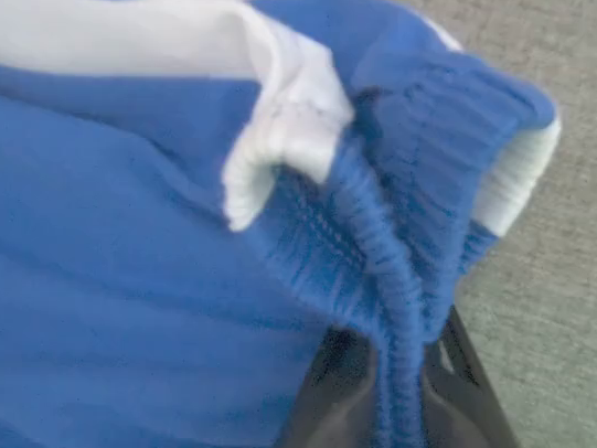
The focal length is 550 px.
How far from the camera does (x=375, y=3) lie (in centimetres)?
9.1

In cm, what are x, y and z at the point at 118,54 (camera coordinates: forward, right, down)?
(10.9, -3.3, -3.2)

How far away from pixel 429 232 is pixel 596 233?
36mm

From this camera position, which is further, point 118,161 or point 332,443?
point 118,161

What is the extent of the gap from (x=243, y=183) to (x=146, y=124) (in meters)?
0.04

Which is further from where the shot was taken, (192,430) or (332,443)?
(192,430)

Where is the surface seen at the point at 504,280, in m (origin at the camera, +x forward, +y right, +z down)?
(0.097, 0.038, 0.011)

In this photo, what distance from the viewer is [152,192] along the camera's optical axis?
10.6cm

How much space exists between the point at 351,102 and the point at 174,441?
72 mm

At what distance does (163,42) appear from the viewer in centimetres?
10.4

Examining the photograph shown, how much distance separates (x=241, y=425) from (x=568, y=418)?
0.200 feet

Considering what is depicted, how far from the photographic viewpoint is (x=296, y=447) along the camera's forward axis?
6.6 cm

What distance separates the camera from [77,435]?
0.11m

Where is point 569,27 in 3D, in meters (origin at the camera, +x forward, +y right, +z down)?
(0.095, 0.049, -0.036)

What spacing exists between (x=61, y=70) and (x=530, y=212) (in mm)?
94

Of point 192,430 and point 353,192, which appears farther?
point 192,430

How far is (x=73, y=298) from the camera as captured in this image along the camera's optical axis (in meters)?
0.11

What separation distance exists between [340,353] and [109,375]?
2.00 inches

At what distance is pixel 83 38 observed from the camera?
0.11 metres

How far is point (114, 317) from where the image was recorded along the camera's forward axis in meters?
0.11

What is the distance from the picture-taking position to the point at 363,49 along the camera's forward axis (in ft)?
0.30
